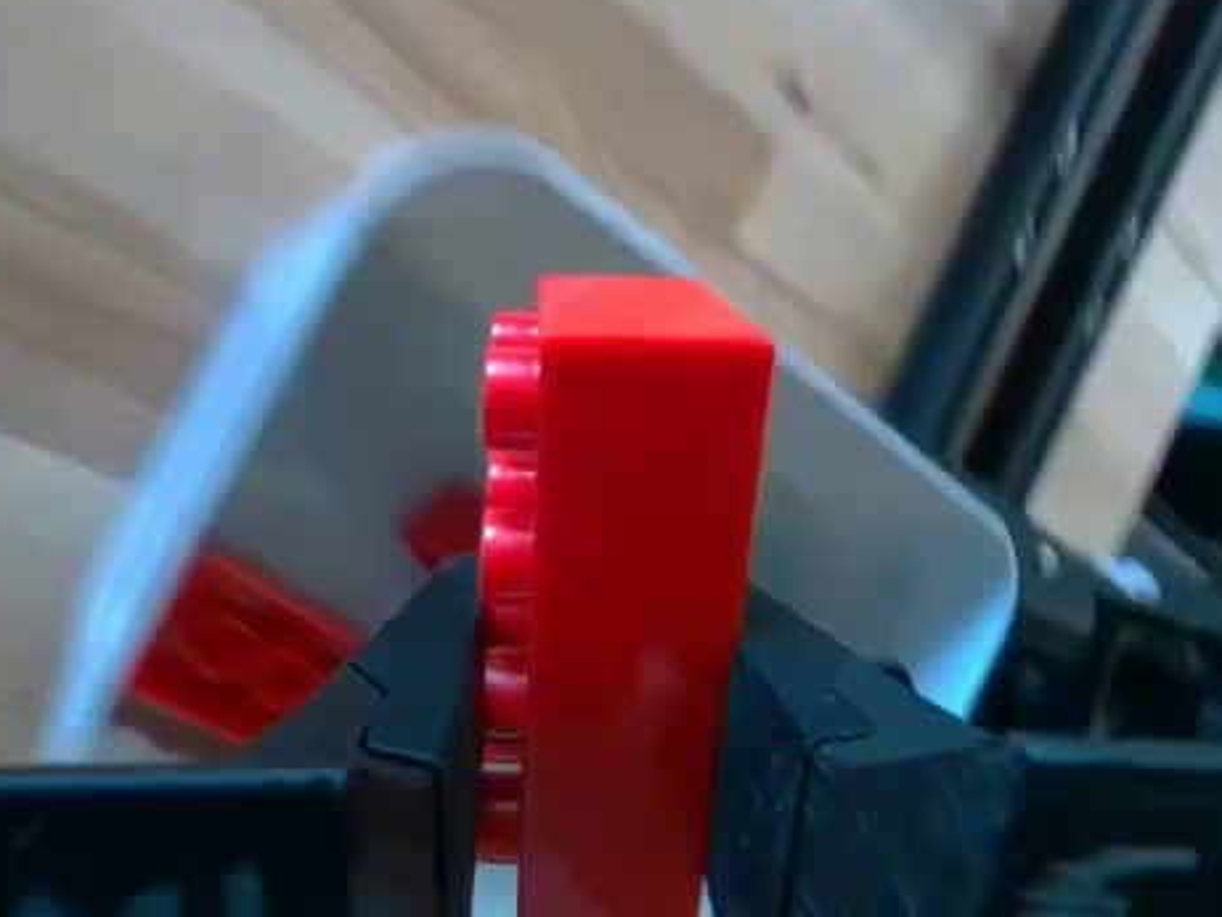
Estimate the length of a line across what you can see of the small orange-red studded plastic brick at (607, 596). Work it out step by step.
Actual span: about 2.4 cm
Edge pixels: (483, 594), (743, 600)
Apparent span = sqrt((743 - 483)^2 + (600 - 594)^2) = 260 px
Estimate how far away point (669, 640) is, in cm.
7.7
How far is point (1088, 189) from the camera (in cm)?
31.9
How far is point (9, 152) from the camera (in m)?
0.172
